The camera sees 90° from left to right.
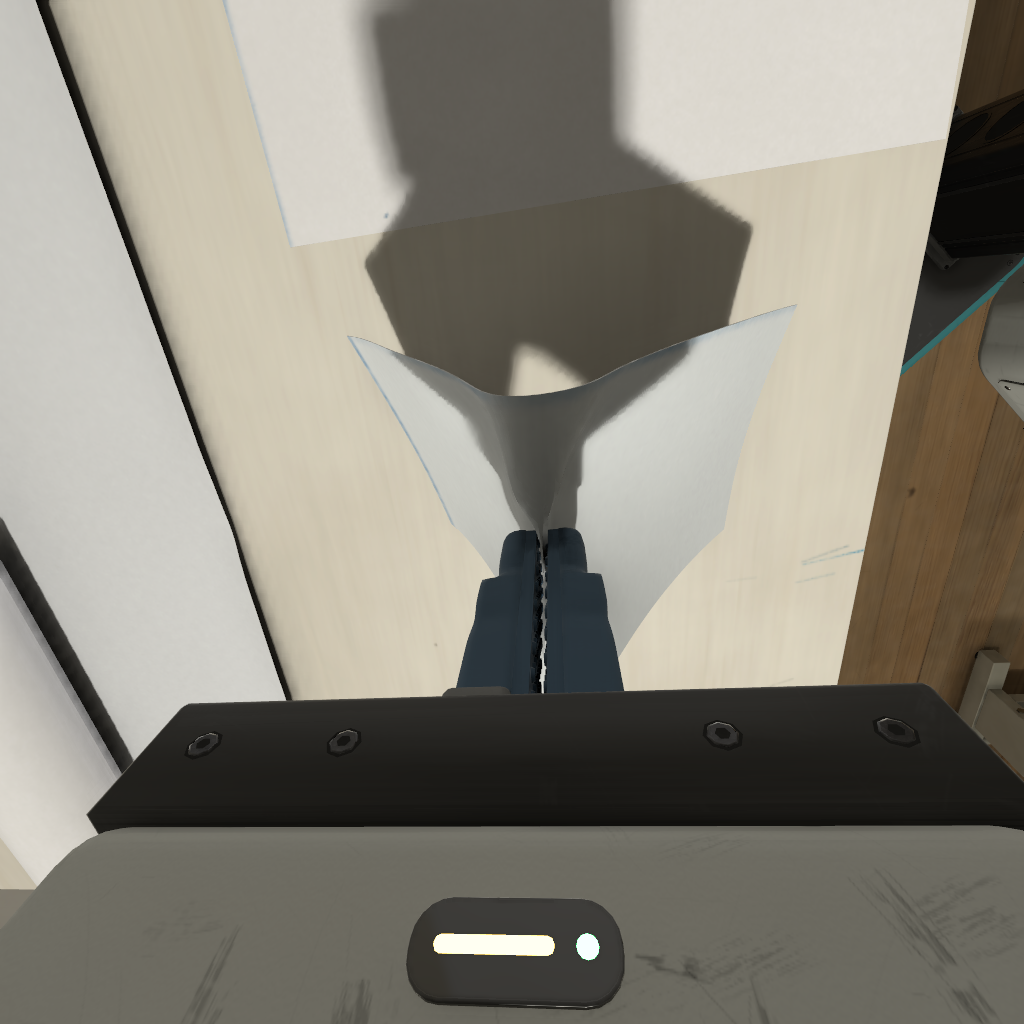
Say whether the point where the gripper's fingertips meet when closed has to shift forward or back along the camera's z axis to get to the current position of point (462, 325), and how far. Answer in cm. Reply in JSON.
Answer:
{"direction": "forward", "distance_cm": 14.9}

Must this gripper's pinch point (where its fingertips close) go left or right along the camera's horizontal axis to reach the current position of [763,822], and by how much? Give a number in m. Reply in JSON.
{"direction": "right", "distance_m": 0.017}

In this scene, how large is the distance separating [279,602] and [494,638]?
1.148 feet

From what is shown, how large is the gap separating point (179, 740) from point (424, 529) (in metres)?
0.298

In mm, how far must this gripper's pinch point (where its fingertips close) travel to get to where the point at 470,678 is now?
70

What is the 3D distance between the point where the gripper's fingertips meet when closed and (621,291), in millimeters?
205

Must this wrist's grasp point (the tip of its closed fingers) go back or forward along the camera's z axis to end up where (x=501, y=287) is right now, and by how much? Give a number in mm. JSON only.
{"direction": "forward", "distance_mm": 139}

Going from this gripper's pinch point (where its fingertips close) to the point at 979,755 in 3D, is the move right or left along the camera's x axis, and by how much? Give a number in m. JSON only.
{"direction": "right", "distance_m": 0.044}

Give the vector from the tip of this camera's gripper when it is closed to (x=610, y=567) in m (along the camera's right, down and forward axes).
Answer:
(0.029, 0.008, 0.039)

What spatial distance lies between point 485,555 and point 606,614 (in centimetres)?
16.0

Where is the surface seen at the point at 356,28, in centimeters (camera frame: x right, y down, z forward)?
(-7.9, -24.5, 25.7)

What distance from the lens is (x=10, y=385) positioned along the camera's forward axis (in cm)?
34.4

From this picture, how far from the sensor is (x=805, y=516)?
1.143ft

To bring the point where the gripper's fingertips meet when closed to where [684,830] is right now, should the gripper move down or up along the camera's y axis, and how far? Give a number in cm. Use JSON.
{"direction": "down", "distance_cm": 2.0}

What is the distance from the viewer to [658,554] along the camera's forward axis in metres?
0.237

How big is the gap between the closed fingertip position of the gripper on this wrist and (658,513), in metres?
0.085

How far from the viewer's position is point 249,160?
0.283 meters

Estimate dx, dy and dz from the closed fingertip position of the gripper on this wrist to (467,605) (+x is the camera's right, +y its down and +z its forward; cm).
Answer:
(-4.5, 5.8, 23.1)

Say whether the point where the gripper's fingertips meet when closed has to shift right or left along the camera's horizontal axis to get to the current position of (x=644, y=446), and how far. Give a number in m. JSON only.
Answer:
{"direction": "right", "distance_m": 0.040}

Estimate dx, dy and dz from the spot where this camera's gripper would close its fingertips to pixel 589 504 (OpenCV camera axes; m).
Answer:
(0.017, -0.017, 0.017)
